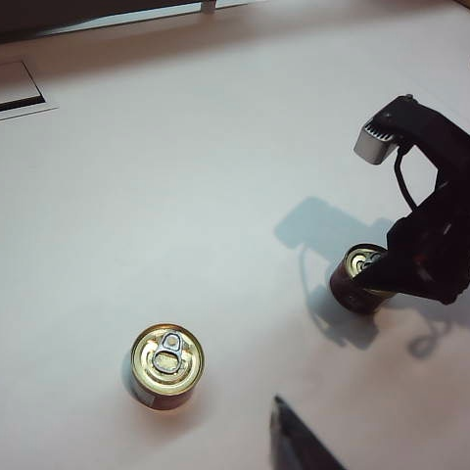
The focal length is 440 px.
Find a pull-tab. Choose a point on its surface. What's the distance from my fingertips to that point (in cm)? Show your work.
Where the fingertips would meet: pixel (126, 414), depth ≈ 9.5 cm
Pull-tab: pixel (166, 356), depth ≈ 32.8 cm
Forward = object depth − fingertip depth = 32.8 − 9.5 = 23.3 cm
Right of the fingertips ≈ 0.7 cm
Down from the fingertips ≈ 5.1 cm
Distance = √(forward² + right² + down²) = √(23.3² + 0.7² + 5.1²) = 23.9 cm
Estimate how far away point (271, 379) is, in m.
0.367
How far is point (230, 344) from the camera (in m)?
0.382
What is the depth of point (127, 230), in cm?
44.5
